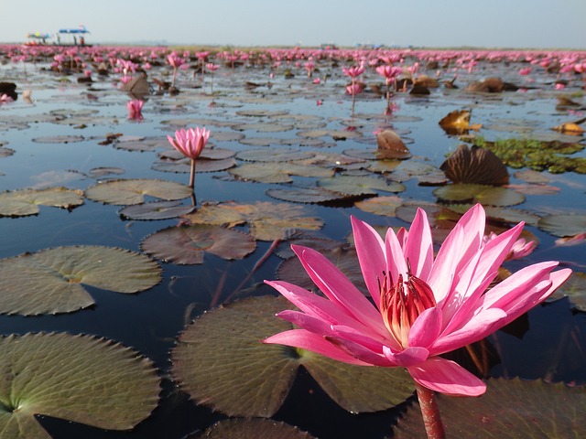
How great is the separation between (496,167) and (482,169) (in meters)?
0.08

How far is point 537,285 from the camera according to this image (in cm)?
54

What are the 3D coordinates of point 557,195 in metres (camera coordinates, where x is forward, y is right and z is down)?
(2.47, 1.53, -0.14)

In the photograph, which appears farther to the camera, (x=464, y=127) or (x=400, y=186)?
(x=464, y=127)

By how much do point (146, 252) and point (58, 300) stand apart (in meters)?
0.38

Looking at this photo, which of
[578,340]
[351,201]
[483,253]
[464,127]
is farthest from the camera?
[464,127]

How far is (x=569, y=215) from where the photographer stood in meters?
2.03

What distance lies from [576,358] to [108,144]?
11.1 ft

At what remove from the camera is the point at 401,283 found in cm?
63

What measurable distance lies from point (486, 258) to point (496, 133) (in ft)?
14.2

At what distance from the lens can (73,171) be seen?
262 centimetres

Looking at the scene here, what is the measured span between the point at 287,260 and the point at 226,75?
12192 mm

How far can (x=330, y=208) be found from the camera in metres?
2.20

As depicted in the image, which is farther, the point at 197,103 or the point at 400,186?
the point at 197,103

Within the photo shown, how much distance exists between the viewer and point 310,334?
1.97 ft

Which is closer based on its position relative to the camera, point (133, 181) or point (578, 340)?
point (578, 340)

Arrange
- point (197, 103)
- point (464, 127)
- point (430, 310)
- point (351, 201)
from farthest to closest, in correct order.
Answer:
point (197, 103) → point (464, 127) → point (351, 201) → point (430, 310)

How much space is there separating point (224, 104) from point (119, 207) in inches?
167

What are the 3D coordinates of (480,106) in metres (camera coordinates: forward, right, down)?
(6.58, 2.89, -1.75)

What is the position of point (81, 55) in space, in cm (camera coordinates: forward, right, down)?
(1900, -946, -734)

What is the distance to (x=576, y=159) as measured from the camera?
3.27m

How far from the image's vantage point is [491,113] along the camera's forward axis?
5816 mm

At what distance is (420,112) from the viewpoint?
572 cm
